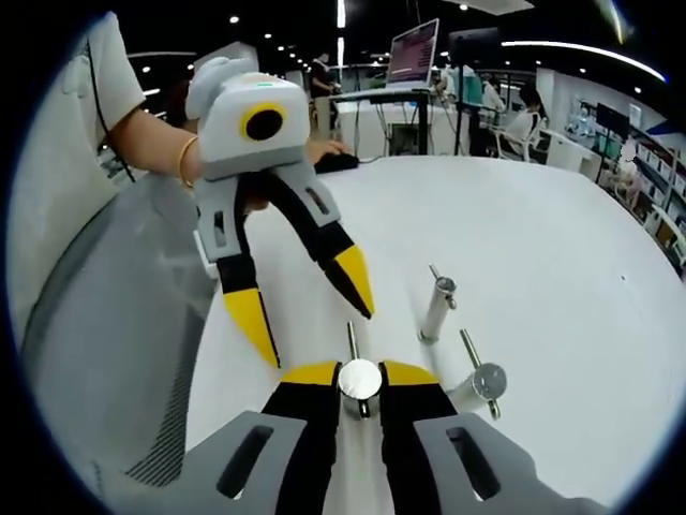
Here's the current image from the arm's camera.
Going by depth from the camera, is pixel (330, 136) the nearer one relative to the held pin located at (361, 376)? Answer: no
How far back from the lens is pixel (336, 221) in centimetres? Answer: 15.3cm
Of pixel (353, 209) and pixel (276, 168), is the latter farther from the camera? Answer: no
